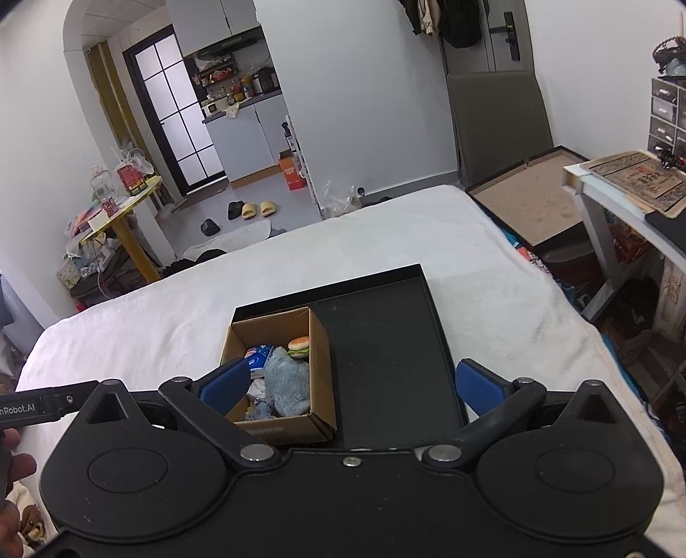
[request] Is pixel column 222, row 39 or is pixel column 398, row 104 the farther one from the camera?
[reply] pixel column 222, row 39
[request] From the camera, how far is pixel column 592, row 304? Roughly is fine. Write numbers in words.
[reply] sixty-four centimetres
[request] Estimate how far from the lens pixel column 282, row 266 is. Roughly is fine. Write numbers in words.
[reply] seventy-five centimetres
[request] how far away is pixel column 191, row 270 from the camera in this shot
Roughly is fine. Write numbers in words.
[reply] eighty-five centimetres
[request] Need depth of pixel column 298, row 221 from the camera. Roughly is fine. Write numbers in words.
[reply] one hundred eighty centimetres
